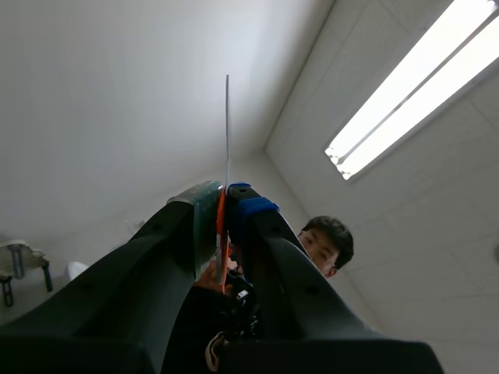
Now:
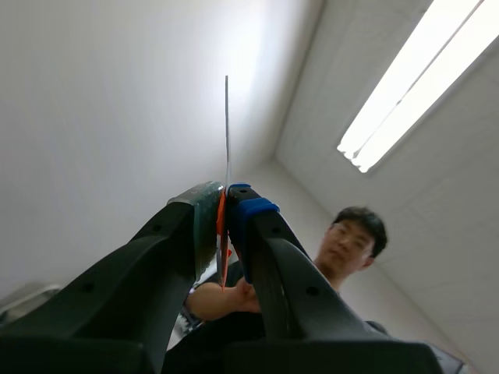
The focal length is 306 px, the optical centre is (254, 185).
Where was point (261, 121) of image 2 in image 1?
[255, 112]
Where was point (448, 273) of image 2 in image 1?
[410, 291]
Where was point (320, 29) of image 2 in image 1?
[325, 29]
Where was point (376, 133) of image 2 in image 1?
[364, 143]
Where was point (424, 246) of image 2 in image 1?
[392, 261]
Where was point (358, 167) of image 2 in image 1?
[342, 173]
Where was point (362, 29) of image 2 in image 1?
[364, 37]
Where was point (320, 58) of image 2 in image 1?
[322, 59]
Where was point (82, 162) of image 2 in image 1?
[63, 121]
